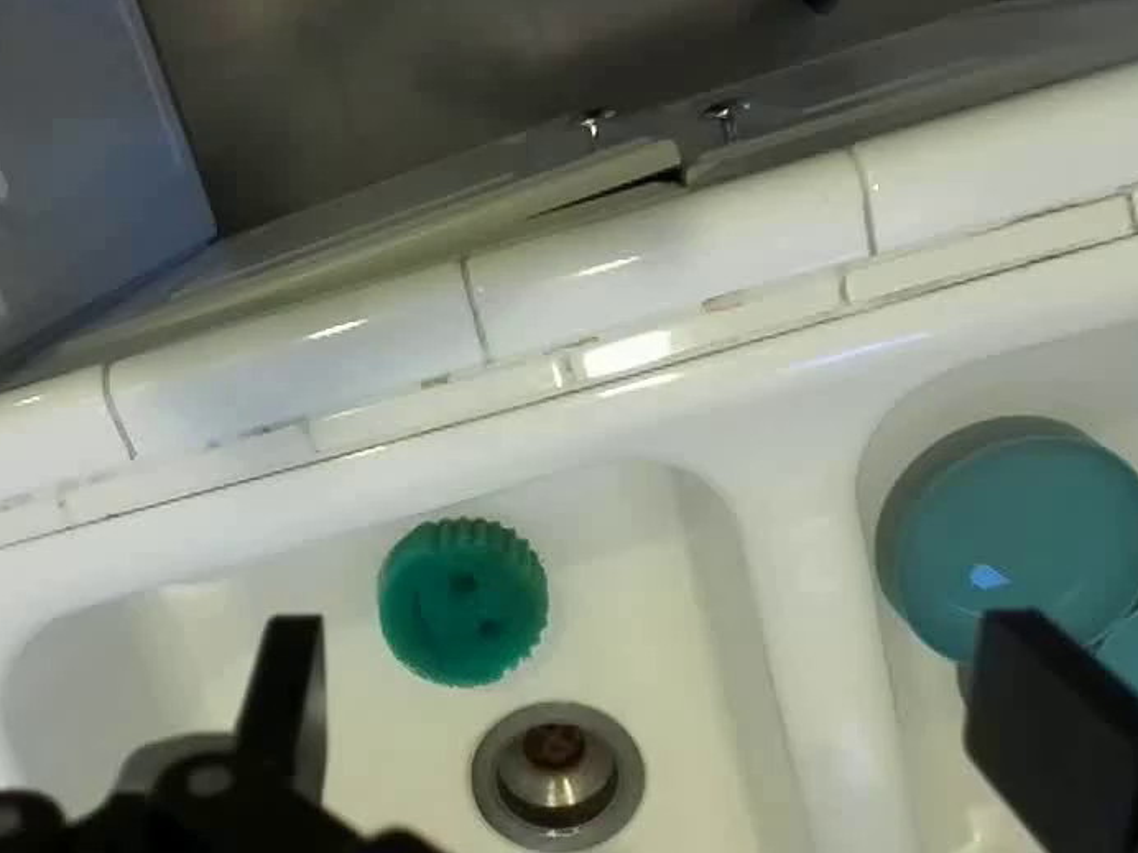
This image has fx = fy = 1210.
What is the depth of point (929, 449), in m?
0.62
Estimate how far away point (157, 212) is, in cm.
111.5
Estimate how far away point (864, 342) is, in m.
0.48
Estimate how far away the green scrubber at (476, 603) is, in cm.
70.8
